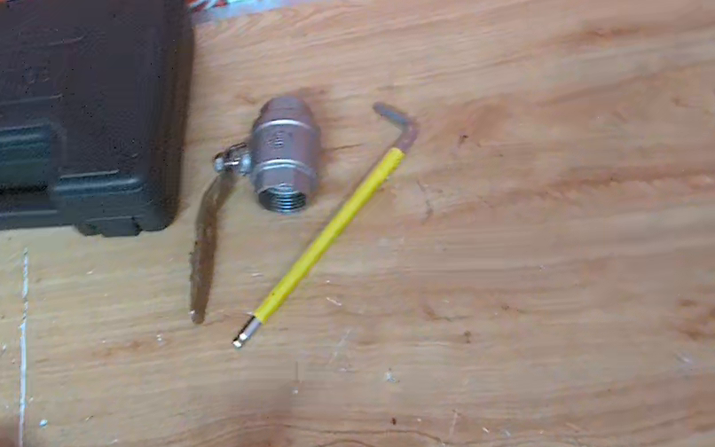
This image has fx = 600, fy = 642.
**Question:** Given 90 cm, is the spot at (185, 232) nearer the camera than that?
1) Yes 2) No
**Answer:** 1

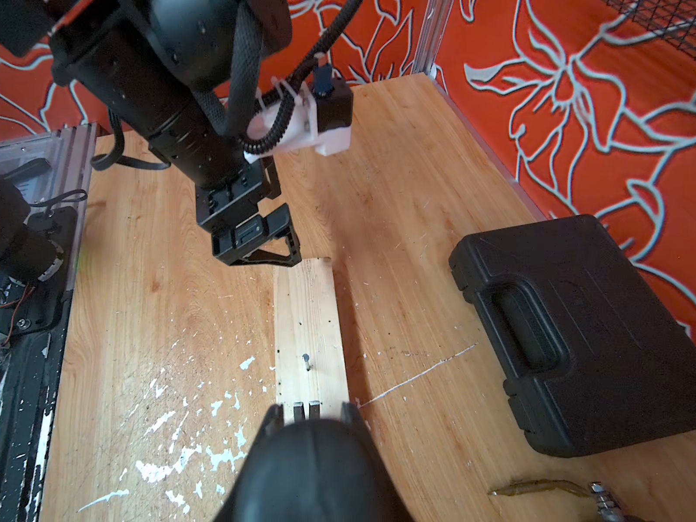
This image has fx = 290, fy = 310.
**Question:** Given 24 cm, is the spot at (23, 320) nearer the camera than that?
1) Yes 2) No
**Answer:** 2

